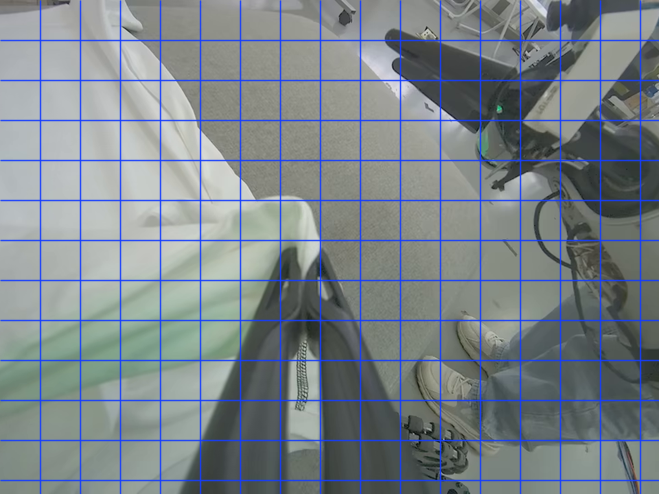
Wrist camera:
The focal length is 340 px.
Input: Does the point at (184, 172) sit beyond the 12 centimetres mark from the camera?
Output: Yes
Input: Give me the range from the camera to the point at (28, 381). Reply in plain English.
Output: The point at (28, 381) appears at a camera distance of 15.8 centimetres.
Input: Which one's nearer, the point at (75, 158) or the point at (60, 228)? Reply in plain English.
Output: Of the point at (75, 158) and the point at (60, 228), the lower depth value goes to the point at (60, 228).
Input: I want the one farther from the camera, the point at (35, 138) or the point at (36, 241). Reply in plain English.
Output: Of the point at (35, 138) and the point at (36, 241), the one with the larger depth is the point at (35, 138).
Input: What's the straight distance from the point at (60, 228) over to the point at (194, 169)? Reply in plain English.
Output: The distance from the point at (60, 228) to the point at (194, 169) is 10.9 centimetres.
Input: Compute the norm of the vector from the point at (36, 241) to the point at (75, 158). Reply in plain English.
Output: As the crow flies, the point at (36, 241) to the point at (75, 158) is 8.2 centimetres.
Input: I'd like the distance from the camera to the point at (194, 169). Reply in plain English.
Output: The distance from the camera to the point at (194, 169) is 27.2 centimetres.
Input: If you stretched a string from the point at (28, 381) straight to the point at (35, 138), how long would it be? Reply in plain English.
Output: Measured point to point, the point at (28, 381) and the point at (35, 138) are 18.1 centimetres apart.
